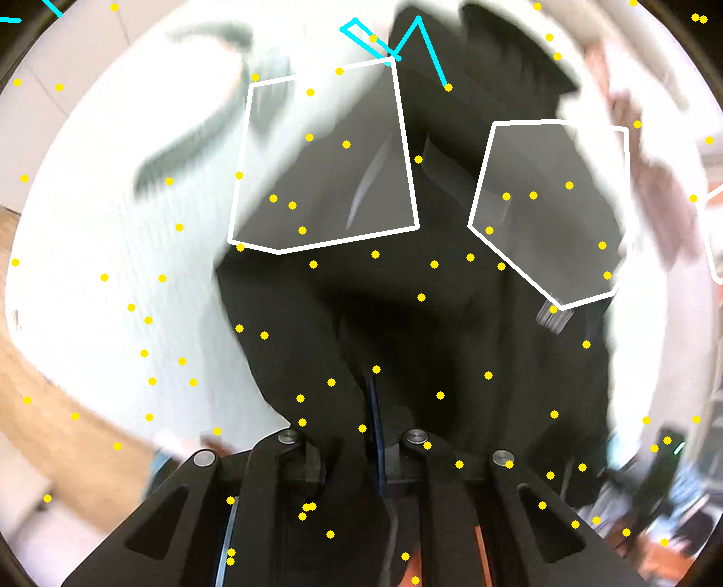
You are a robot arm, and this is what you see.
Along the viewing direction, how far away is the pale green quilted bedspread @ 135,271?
18.5 centimeters

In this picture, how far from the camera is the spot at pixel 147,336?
18.9 centimeters

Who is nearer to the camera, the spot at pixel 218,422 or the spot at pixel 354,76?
the spot at pixel 218,422

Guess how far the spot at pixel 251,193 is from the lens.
21.8 centimeters

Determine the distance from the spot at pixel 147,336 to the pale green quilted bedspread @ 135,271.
5.8 centimeters

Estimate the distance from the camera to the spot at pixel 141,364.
18.7 centimeters

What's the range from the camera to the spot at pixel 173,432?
19.6 centimeters

